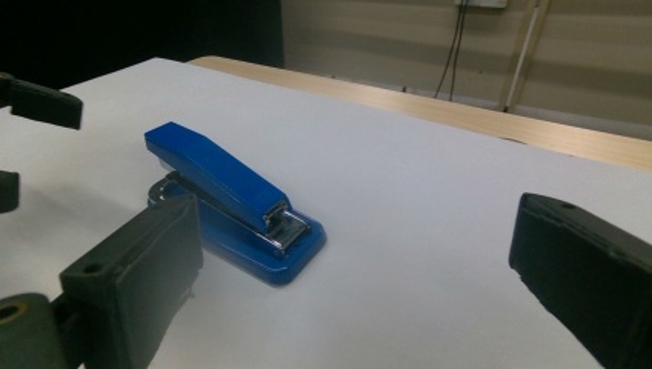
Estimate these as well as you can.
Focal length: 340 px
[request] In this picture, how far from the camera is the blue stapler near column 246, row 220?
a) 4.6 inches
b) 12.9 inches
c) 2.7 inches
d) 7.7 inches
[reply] d) 7.7 inches
